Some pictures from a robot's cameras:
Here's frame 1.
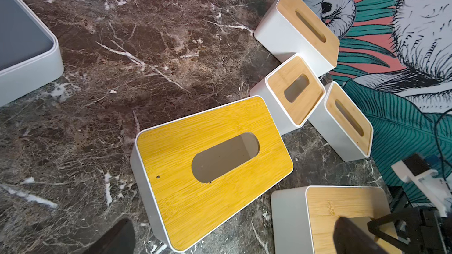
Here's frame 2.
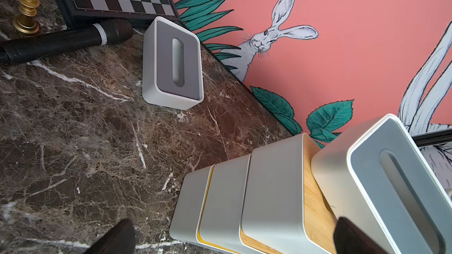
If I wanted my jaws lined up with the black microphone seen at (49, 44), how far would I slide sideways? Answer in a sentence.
Measured sideways from the fingers, the position of the black microphone seen at (49, 44) is 0.285 meters left.
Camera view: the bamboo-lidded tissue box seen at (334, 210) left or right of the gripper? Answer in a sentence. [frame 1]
To grasp the bamboo-lidded tissue box seen at (334, 210), the jaws have to slide right.
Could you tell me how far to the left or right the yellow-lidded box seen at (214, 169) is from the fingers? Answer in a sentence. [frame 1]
With respect to the gripper tips, the lateral displacement of the yellow-lidded box seen at (214, 169) is 0.022 meters left.
